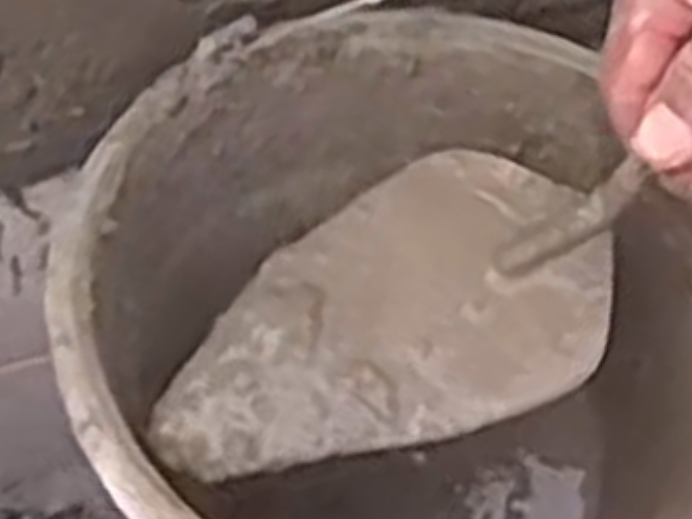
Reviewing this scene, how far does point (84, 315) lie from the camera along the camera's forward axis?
515mm

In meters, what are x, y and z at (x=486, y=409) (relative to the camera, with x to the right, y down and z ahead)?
(0.045, 0.048, 0.518)

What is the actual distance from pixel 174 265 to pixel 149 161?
0.168 ft

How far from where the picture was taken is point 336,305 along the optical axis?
1.723 ft

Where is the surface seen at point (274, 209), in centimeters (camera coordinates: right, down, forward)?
(-2.9, -2.0, 64.1)

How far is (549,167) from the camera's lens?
639 millimetres

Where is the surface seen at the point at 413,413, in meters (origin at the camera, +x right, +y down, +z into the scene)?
(0.021, 0.049, 0.515)

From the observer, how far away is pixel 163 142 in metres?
0.566

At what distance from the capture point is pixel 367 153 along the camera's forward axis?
63.7 centimetres

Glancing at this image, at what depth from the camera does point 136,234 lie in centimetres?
58.4

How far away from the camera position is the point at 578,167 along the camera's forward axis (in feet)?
2.095

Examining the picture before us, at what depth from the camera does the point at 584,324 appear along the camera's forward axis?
52.7 centimetres

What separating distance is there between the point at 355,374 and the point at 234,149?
12.4cm

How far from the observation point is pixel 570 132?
632mm
